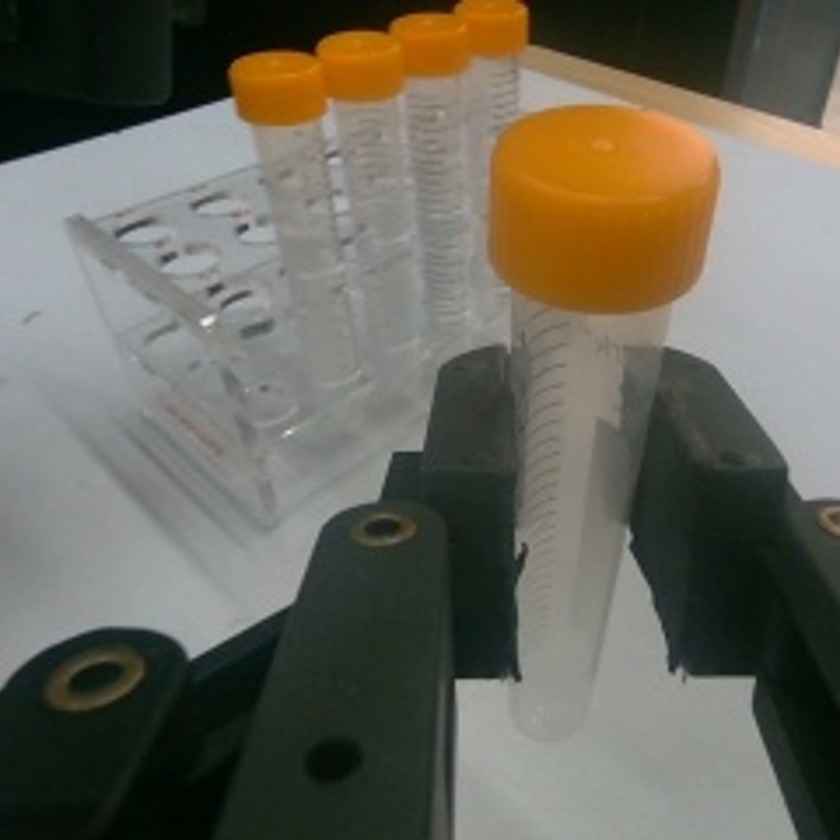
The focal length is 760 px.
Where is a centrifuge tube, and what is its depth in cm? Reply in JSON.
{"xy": [278, 85], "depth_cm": 16.9}
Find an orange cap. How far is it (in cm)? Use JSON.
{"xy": [603, 166], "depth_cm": 5.9}
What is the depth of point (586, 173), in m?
0.058
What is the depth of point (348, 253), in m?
0.216
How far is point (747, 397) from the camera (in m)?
0.278
